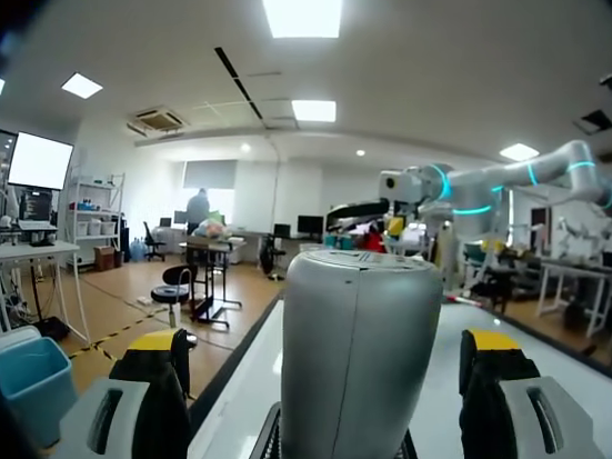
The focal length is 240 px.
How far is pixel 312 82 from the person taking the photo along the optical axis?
2.392 meters

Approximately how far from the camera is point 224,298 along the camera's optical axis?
2.729 meters

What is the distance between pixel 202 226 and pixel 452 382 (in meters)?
2.177

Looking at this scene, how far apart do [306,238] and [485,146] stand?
395.6 centimetres

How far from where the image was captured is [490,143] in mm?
2888

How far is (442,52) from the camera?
4.672 ft

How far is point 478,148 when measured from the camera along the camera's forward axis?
3.206 meters

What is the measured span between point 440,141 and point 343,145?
5.790 ft

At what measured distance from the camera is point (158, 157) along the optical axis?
448.9 cm

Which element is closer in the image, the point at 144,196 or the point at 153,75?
the point at 153,75

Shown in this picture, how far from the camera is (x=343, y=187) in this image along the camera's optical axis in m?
4.868

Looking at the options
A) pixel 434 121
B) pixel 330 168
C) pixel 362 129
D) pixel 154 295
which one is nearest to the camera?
pixel 154 295

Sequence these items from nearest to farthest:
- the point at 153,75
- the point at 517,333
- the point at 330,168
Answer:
the point at 517,333, the point at 153,75, the point at 330,168

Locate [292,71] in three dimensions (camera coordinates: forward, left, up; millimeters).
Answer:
(2179, 186, 1739)

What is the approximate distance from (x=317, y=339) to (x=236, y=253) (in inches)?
214.64

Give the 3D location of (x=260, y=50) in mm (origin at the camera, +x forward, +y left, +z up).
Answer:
(1796, 494, 1752)

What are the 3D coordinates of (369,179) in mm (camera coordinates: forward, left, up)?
(4841, -1344, 1078)

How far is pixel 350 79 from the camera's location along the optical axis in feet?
7.337

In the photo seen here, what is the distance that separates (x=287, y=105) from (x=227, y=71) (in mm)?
1075

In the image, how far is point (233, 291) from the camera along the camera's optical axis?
328.8 cm

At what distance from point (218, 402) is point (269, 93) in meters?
3.189

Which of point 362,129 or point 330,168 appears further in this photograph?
point 330,168

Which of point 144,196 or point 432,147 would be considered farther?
point 144,196
